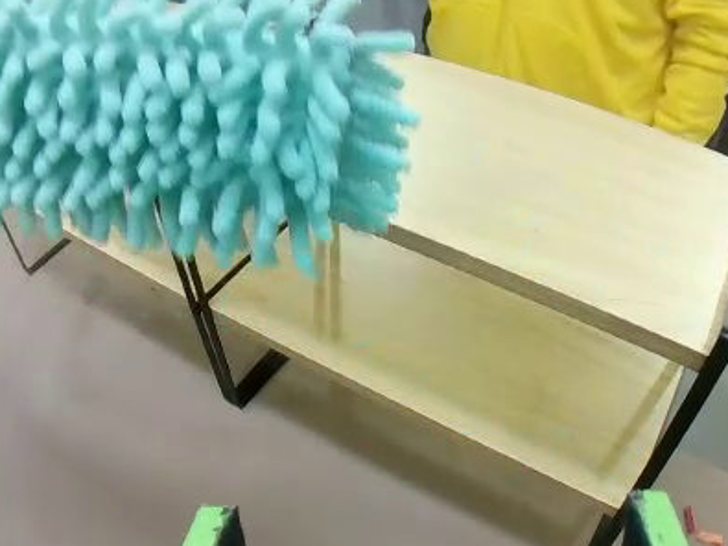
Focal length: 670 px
distance from camera to the spot at pixel 448,526 ... 60 cm
camera proximity the spot at pixel 118,214 vs the spot at pixel 719,190 ... The spot at pixel 118,214
the spot at pixel 719,190 to the spot at pixel 199,98 dist ... 35 cm
the spot at pixel 577,131 z-depth ... 45 cm
estimated depth of the spot at pixel 583,272 ... 35 cm
measured distance the spot at pixel 577,131 to the spot at pixel 583,272 ... 15 cm
